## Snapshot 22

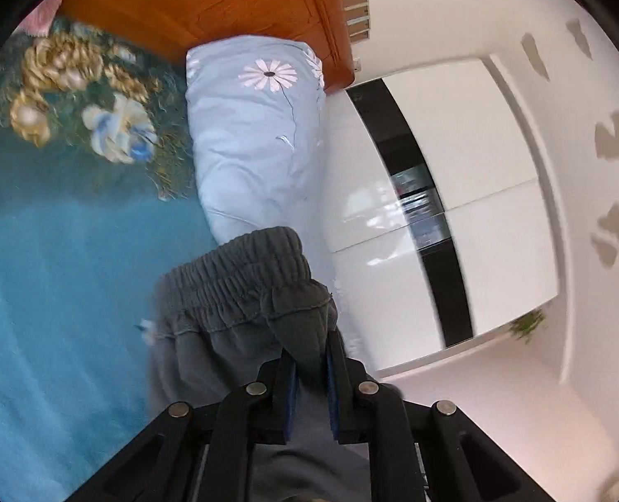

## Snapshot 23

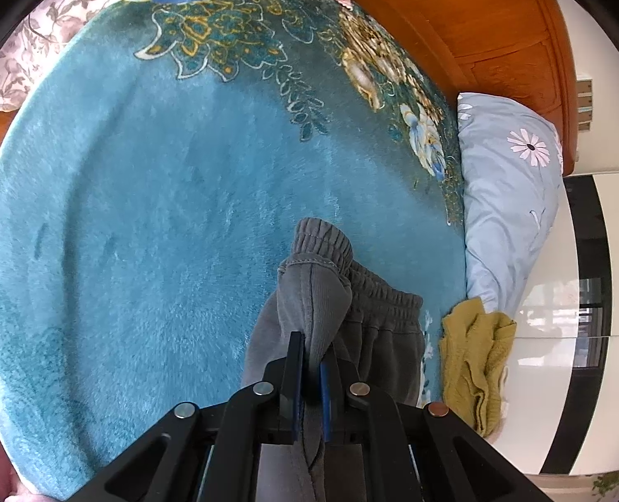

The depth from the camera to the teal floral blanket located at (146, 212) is 12.7 centimeters.
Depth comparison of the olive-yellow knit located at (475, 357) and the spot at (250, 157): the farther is the olive-yellow knit located at (475, 357).
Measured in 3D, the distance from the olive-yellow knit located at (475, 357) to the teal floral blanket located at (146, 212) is 54.6 centimeters.
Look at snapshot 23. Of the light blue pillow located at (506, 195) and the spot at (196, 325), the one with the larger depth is the light blue pillow located at (506, 195).
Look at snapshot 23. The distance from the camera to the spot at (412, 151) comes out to 39.1 centimeters.
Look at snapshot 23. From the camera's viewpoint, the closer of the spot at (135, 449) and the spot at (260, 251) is the spot at (135, 449).
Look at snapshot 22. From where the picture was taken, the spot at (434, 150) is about 62.5 centimeters away.
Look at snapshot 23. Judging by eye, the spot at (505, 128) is 53.3 centimeters from the camera.
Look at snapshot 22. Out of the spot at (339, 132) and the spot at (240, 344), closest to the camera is the spot at (240, 344).
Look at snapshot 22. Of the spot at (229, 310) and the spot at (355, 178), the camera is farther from the spot at (355, 178).
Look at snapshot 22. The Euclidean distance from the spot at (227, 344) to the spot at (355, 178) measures 67.0 centimeters.
